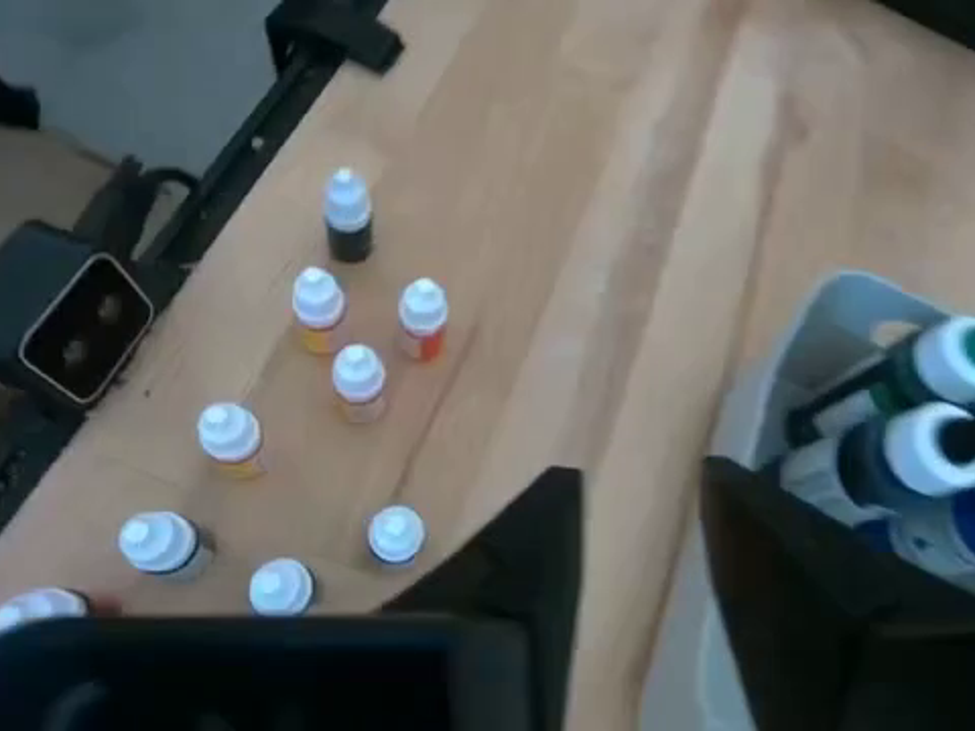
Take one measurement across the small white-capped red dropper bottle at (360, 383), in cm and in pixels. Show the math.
Real span ≈ 1.7 cm
Edges: (334, 383), (384, 383)
Span in pixels = 384 − 334 = 50 px
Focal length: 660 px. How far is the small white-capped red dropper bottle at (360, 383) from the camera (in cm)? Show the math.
Distance = focal length × real span ÷ span in pixels = 660 × 1.7 ÷ 50 = 22.4 cm
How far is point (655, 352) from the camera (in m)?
0.30
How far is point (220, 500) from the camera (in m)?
0.23
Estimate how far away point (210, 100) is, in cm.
115.7
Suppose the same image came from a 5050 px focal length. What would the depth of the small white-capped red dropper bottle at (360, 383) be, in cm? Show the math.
Distance = focal length × real span ÷ span in pixels = 5050 × 1.7 ÷ 50 = 171.7 cm
